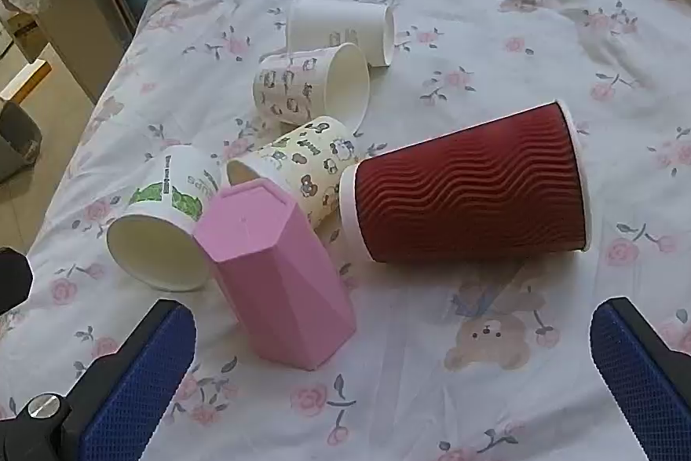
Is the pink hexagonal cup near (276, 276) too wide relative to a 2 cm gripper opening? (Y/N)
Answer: Y
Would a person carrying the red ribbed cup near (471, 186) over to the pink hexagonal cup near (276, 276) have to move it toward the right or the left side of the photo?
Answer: Left
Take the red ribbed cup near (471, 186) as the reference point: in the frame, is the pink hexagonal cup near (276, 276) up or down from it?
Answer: Down
